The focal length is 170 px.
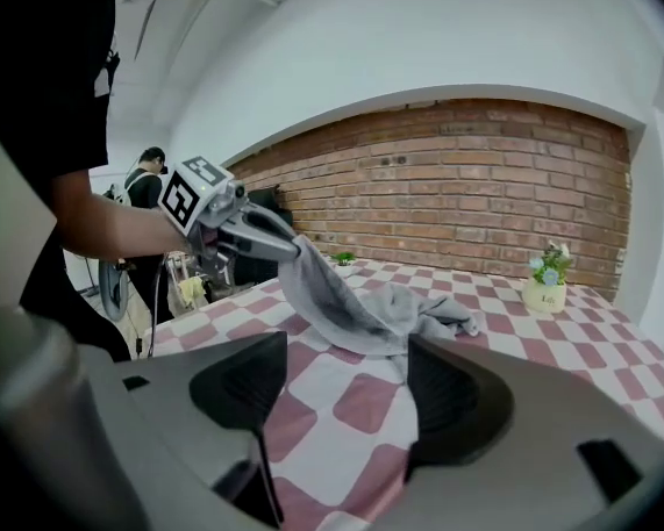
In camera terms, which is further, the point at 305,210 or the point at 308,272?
the point at 305,210

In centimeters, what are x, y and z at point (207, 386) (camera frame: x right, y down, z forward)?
(-3.7, 3.6, 4.2)

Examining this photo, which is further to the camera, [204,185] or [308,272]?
[308,272]

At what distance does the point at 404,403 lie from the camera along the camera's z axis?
0.188 metres

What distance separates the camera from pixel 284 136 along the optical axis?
0.839 m

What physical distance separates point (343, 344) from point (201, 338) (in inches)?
11.63

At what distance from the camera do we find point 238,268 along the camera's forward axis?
1.136 metres

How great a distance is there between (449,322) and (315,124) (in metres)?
0.964

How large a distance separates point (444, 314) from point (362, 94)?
78.9 cm

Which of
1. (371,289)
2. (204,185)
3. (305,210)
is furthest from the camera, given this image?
(305,210)

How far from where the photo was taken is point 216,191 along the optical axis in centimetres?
18.1

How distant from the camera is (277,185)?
96.9 cm

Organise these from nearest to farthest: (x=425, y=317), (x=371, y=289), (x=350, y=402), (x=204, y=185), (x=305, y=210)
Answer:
1. (x=204, y=185)
2. (x=350, y=402)
3. (x=425, y=317)
4. (x=371, y=289)
5. (x=305, y=210)

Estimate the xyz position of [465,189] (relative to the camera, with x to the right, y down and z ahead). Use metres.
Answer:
(0.499, -0.278, 0.513)

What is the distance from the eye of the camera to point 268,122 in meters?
0.802

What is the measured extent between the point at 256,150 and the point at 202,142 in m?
1.048

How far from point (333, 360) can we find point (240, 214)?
0.875 ft

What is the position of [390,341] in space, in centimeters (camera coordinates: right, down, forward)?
(9.8, 13.2, 28.3)

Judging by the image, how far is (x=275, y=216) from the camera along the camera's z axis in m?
0.270

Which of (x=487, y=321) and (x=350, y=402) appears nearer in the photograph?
(x=350, y=402)

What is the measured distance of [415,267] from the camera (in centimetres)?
67.4

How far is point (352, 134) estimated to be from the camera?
2.279 feet

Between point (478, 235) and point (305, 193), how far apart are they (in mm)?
878
